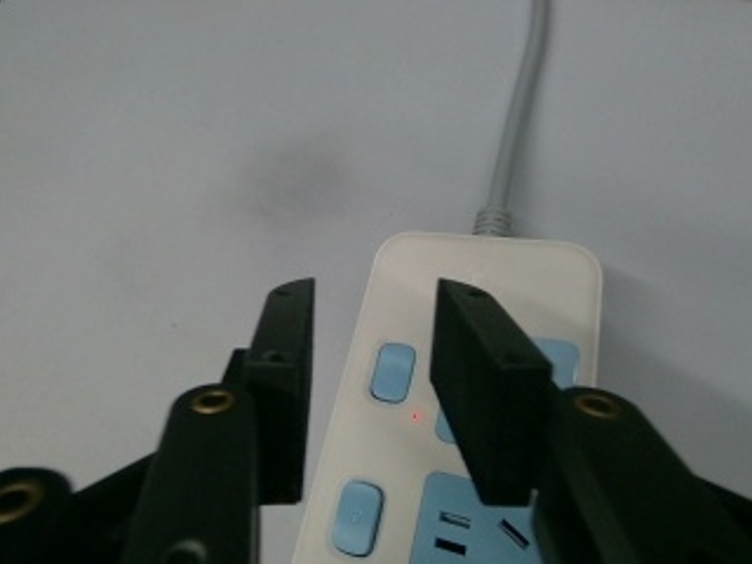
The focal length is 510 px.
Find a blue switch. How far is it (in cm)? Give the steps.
Position in the image: (393, 372)
Edge pixels: (386, 400), (399, 345)
Size in the image = sqrt((399 - 386)^2 + (400 - 345)^2) = 57 px
Real size ≈ 1.7 cm
Distance = focal length * real size / size in the image = 510 * 1.7 / 57 = 15.2 cm
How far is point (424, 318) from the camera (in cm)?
15.6
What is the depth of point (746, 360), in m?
0.15
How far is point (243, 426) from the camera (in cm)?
6.7
